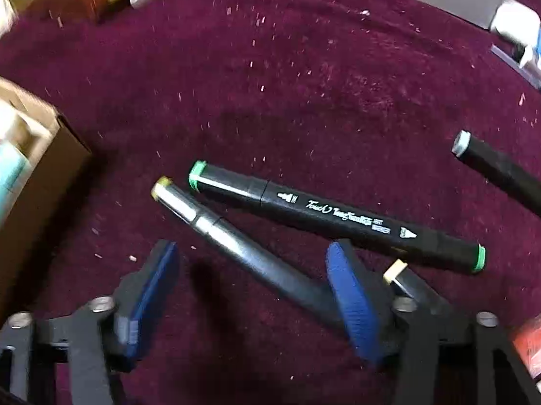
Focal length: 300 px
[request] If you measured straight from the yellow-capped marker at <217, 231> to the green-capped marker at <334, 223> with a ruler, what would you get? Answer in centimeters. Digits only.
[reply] 4.9
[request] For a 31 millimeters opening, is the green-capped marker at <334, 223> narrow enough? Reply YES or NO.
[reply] YES
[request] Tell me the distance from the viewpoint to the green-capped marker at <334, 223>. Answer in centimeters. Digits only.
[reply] 12.1
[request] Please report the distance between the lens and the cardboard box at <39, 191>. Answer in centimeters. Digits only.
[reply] 13.3
